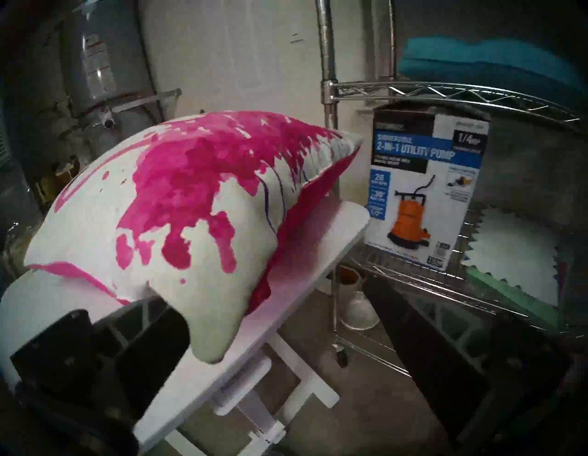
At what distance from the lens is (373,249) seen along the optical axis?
574 millimetres

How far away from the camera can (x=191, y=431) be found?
0.665 metres

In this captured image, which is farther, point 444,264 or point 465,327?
point 444,264

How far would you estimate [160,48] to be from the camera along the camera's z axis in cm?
131.5

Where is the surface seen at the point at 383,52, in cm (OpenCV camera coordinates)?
(32.3, -61.4, 69.9)

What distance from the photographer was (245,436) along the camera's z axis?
0.654 m

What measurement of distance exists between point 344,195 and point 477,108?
79.6cm

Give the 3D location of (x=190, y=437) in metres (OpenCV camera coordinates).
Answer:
(-0.365, 0.762, 0.645)

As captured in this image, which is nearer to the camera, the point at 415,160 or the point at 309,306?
the point at 415,160

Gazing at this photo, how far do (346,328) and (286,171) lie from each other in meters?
0.814

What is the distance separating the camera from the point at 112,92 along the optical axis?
1215 mm

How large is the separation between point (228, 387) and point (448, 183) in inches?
18.13

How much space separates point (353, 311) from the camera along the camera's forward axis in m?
0.846

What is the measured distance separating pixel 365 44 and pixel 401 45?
136 millimetres

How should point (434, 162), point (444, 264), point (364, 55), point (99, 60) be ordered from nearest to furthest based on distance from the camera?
1. point (434, 162)
2. point (444, 264)
3. point (364, 55)
4. point (99, 60)

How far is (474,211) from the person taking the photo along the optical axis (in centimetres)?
58.7

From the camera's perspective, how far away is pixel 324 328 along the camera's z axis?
100.8 centimetres

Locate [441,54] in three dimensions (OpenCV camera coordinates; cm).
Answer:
(25.9, -29.8, 31.7)

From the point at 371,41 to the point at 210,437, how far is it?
4.979ft

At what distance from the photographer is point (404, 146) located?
0.395 m

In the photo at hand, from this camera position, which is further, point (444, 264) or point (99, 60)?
point (99, 60)

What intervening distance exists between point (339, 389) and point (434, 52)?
3.394ft

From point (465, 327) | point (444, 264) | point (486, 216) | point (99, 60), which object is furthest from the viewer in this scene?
point (99, 60)
